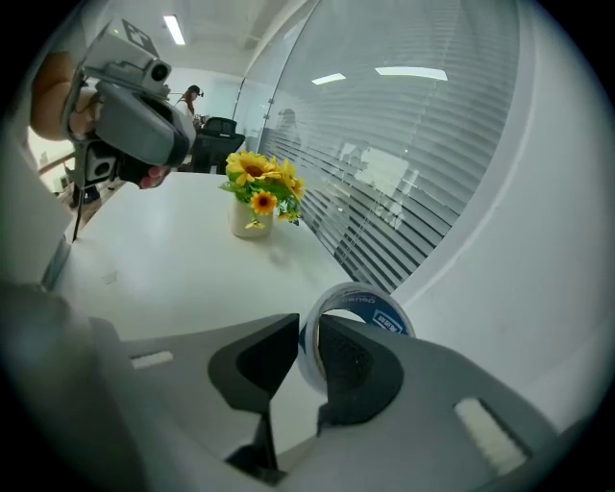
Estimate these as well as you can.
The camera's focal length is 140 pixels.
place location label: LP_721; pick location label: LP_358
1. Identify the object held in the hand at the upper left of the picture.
It is a grey, handheld gripper-like device.
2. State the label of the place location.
LP_721
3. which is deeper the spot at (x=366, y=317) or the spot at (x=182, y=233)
The spot at (x=182, y=233)
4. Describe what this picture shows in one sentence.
A gripper with dark fingertips is at a roll of tape on a white table, with a pot of yellow flowers, another gripper device held by a hand, and a glass wall with blinds in the background.
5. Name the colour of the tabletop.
White
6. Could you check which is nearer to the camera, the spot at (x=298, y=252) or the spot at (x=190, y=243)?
The spot at (x=190, y=243)
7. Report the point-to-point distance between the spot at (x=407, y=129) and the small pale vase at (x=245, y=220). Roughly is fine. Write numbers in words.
Thirty-eight centimetres
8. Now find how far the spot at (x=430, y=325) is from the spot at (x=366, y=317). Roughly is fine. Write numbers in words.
Sixteen centimetres
